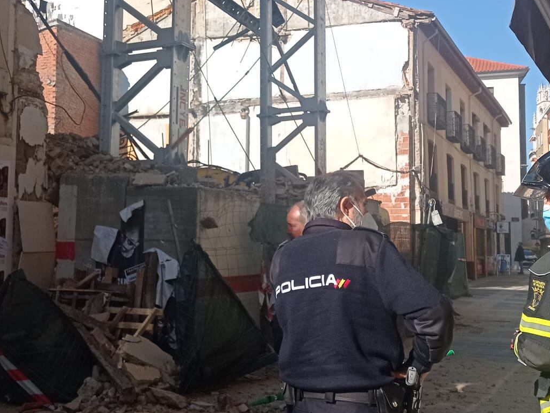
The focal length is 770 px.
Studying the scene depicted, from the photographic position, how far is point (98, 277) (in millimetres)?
9457

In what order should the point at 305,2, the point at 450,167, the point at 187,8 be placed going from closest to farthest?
1. the point at 187,8
2. the point at 305,2
3. the point at 450,167

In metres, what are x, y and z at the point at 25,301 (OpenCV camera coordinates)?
(-2.36, 0.89, 7.17)

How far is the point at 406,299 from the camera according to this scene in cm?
281

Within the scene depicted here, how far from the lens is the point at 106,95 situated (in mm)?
10982

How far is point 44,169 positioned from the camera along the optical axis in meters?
9.72

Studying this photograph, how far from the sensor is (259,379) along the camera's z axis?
29.2ft

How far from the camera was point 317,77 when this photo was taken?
1645cm

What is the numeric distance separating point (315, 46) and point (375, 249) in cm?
1444

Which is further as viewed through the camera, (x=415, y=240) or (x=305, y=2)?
(x=305, y=2)

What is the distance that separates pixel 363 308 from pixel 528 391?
6573 mm

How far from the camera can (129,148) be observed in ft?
57.0

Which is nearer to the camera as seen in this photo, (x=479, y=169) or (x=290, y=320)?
(x=290, y=320)

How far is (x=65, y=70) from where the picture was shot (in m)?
21.0

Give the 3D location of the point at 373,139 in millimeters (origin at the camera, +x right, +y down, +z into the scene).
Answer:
(2928, -2005, 23294)

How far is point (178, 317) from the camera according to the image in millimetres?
7790

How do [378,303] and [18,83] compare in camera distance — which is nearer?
[378,303]

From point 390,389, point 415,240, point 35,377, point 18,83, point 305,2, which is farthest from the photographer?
point 305,2

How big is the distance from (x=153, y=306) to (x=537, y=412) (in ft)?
13.6

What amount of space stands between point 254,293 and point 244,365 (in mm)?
2415

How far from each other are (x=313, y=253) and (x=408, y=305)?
0.40 m

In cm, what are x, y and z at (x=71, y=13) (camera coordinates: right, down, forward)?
(-674, -639, 2501)

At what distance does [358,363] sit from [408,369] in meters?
0.24
